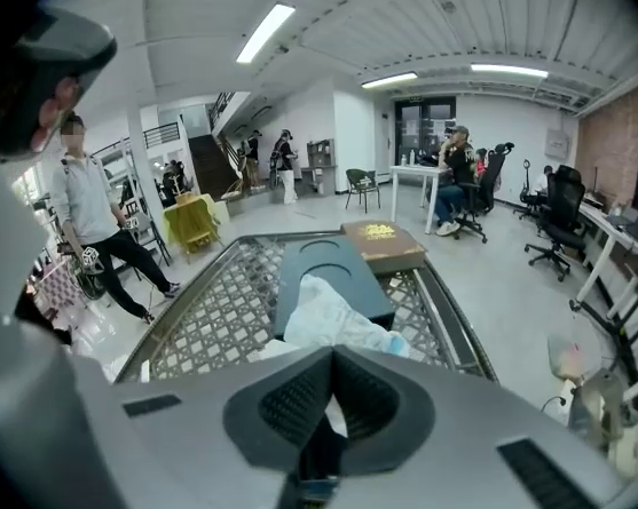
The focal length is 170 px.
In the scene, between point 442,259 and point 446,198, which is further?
point 446,198

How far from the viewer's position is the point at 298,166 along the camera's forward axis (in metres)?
4.611

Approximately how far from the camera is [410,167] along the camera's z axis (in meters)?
1.817

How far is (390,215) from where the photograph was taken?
99.87 inches

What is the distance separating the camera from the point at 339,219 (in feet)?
8.550

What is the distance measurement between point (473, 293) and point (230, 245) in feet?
5.143

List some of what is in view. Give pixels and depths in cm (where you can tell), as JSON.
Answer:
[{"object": "brown book", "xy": [384, 243], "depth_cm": 38.8}, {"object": "crumpled white wad", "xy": [329, 311]}]

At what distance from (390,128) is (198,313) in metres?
6.258

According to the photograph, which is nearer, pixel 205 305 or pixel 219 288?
pixel 205 305

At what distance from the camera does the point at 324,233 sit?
58.2cm

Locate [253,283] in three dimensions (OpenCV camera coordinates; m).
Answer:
(-0.160, 0.069, 0.408)

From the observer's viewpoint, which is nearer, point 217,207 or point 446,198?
point 446,198

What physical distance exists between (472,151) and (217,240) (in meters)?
3.457

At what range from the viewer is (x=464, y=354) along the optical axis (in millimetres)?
190

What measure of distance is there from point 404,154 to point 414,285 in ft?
7.564

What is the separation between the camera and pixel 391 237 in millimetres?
408

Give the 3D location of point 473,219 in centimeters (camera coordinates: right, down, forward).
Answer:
(187.3, -45.2, 163.4)

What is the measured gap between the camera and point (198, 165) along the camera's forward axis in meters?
4.977
